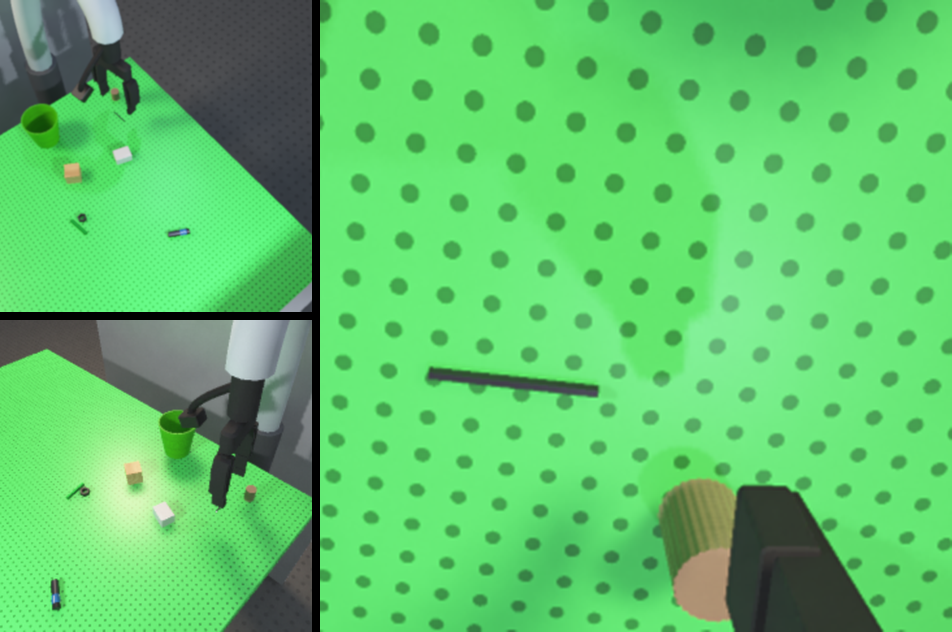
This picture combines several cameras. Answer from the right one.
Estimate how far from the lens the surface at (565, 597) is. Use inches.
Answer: Close to 8.4 inches.
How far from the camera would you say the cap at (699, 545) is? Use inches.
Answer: I'd say 6.9 inches.
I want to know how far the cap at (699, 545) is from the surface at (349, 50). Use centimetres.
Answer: Estimated: 13.5 centimetres.
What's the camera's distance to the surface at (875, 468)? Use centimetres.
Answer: About 20.6 centimetres.
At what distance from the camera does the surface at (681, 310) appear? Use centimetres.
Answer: Maybe 18.5 centimetres.
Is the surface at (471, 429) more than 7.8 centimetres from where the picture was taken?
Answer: yes
